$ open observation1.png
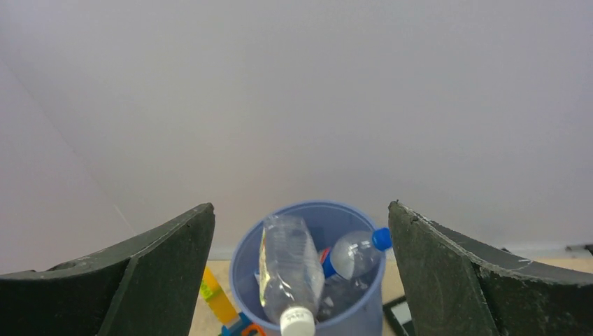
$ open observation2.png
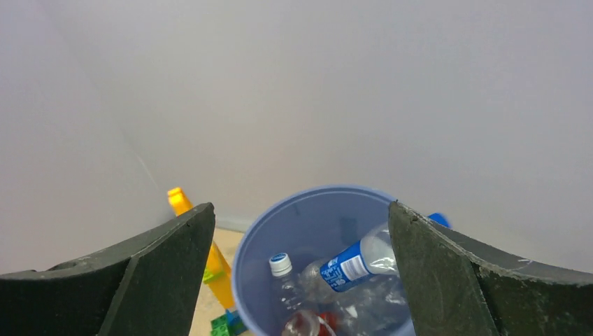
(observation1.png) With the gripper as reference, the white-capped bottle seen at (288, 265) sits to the left.
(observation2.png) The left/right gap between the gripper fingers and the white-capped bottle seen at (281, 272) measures 2.7cm left.
